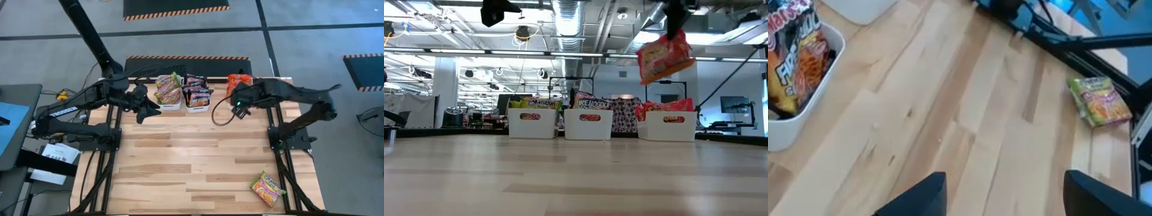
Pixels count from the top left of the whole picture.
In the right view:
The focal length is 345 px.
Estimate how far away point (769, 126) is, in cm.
32.0
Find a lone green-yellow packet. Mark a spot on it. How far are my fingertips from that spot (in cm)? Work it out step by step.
Where the fingertips would meet: pixel (1004, 187), depth: about 11.0 cm
Lone green-yellow packet: pixel (1100, 101), depth: about 67.3 cm
Ahead = object depth - fingertip depth = 67.3 - 11.0 = 56.3 cm
Right of the fingertips: about 24.1 cm
Down from the fingertips: about -7.1 cm
Straight-line distance = sqrt(ahead^2 + right^2 + down^2) = sqrt(56.3^2 + 24.1^2 + (-7.1)^2) = 61.7 cm
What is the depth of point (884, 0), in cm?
51.3
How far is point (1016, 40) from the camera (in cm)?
71.1
